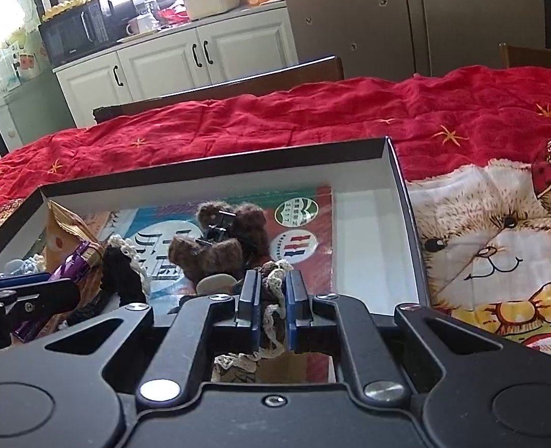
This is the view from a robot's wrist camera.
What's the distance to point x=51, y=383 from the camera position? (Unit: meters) Approximately 0.054 meters.
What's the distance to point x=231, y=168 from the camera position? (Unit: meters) Approximately 0.277 meters.
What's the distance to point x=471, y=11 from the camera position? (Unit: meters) Approximately 0.980 meters.
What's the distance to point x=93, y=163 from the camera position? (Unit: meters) Approximately 0.428 meters.
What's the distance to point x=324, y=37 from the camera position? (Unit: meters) Approximately 1.141 meters.
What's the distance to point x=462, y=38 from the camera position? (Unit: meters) Approximately 1.042 meters.
